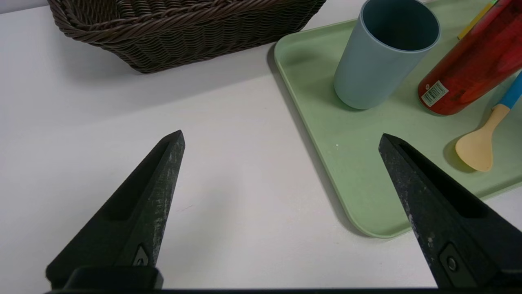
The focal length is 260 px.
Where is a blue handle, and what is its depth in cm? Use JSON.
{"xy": [514, 93], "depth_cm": 30.9}
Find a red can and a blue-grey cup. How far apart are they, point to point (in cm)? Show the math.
Red can: at (483, 60), depth ~ 23.7 cm
Blue-grey cup: at (396, 34), depth ~ 26.5 cm
Gap in the image plane ~ 7.4 cm
Depth gap = 26.5 - 23.7 = 2.8 cm
Straight-line distance = sqrt(gap in the image plane**2 + depth gap**2) = sqrt(7.4**2 + 2.8**2) = 7.9 cm
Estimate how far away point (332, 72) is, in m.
0.333
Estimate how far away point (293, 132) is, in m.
0.300
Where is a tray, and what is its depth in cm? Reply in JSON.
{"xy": [347, 129], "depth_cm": 30.1}
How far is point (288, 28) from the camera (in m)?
0.332
